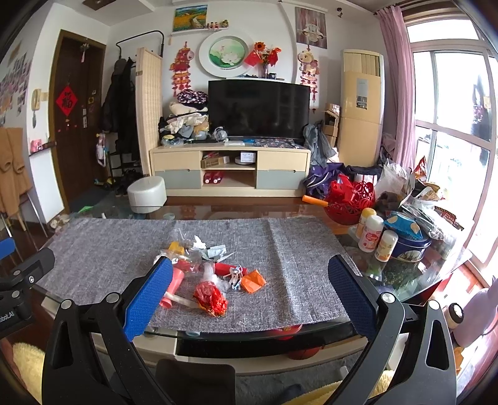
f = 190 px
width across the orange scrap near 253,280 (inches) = 1.9
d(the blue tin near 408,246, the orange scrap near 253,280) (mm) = 460
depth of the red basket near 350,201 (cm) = 58.7
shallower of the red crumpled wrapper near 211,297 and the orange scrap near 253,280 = red crumpled wrapper
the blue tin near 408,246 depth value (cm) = 40.8
